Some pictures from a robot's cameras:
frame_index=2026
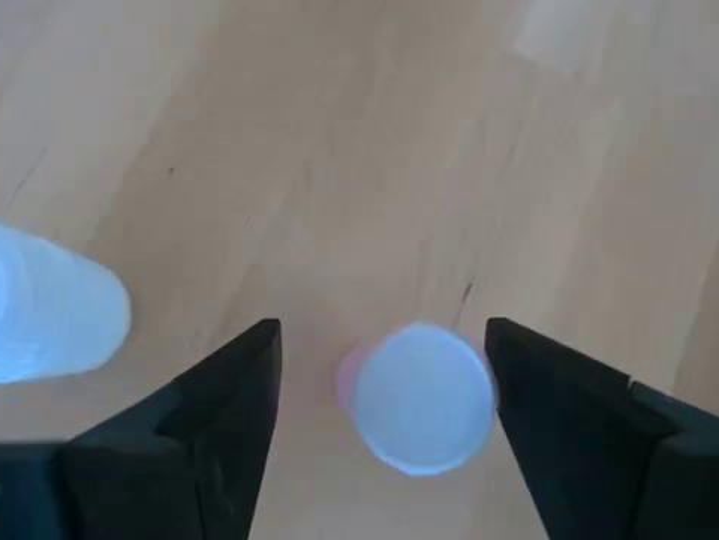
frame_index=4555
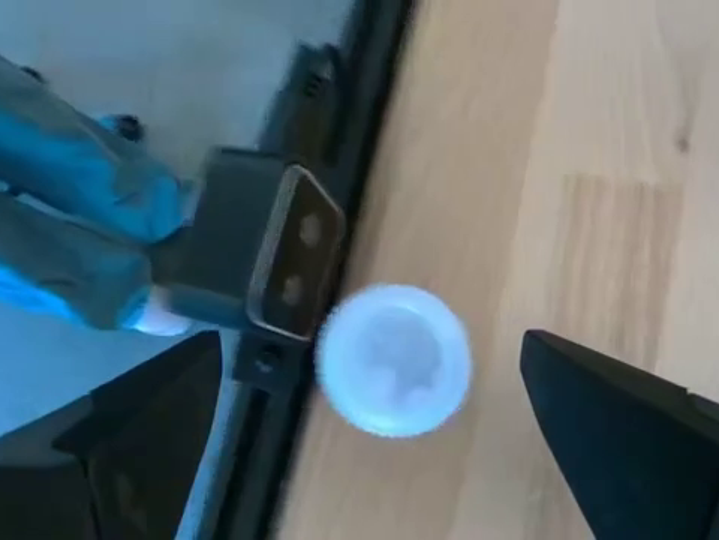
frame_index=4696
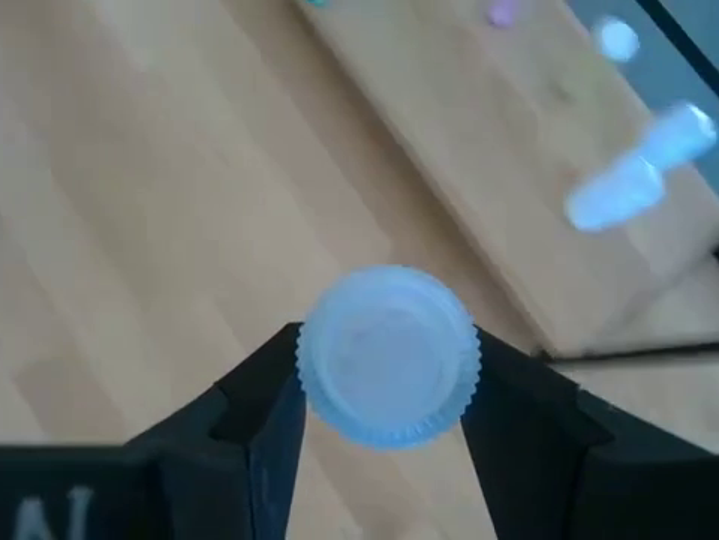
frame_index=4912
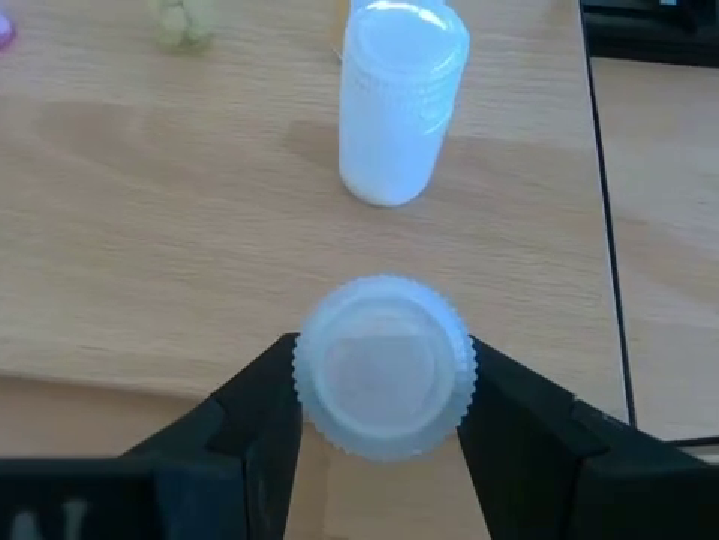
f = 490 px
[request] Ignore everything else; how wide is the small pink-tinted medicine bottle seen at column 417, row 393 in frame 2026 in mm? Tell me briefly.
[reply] Around 26 mm across.
